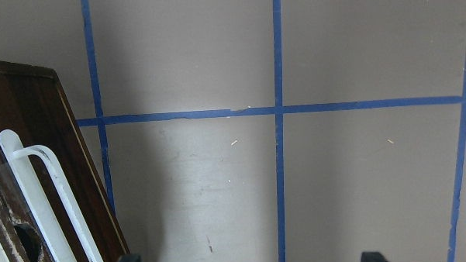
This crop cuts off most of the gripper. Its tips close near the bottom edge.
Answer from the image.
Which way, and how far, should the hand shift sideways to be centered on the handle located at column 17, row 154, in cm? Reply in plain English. For the fingers to line up with the handle located at column 17, row 154, the hand should shift 20.2 cm to the left.
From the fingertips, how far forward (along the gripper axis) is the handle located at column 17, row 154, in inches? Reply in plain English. The forward distance from the fingertips along the approach axis to the handle located at column 17, row 154 is 6.7 in.
